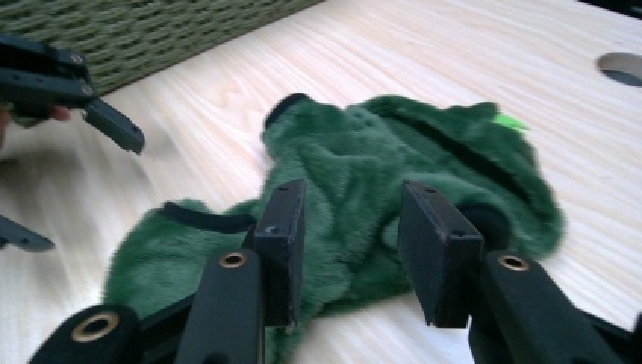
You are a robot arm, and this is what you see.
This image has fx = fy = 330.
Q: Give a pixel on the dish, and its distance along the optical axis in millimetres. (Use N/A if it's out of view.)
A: N/A
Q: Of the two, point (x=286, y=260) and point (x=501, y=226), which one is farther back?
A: point (x=501, y=226)
